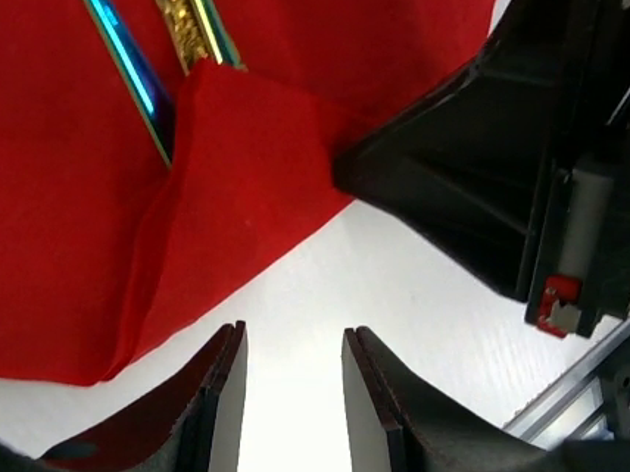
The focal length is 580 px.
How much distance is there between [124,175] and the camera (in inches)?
6.76

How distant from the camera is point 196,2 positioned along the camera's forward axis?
6.61 inches

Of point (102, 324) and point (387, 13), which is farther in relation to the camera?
point (387, 13)

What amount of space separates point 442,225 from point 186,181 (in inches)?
3.08

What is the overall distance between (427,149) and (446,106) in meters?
0.02

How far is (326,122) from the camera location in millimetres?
198

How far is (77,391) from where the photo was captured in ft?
0.58

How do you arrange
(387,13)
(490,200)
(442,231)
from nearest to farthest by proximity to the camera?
(490,200) → (442,231) → (387,13)

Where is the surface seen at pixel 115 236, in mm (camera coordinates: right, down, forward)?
(-60, 0, 173)

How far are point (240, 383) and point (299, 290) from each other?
0.08 meters

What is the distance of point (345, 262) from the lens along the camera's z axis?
22.0 cm

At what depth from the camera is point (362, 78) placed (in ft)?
0.68

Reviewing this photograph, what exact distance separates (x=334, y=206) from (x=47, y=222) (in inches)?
3.77

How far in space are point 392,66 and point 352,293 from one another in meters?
0.09

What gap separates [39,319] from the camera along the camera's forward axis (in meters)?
0.17

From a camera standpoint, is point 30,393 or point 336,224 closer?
point 30,393

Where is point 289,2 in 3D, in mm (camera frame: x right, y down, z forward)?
(-8, -74, 188)

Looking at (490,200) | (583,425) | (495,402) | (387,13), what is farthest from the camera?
(583,425)

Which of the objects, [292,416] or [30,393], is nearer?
[30,393]

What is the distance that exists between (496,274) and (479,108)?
4.6 centimetres

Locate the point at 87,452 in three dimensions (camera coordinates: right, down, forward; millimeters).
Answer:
(-28, 27, 70)

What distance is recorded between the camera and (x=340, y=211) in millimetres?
215

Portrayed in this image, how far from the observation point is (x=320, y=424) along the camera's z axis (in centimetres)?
23.0
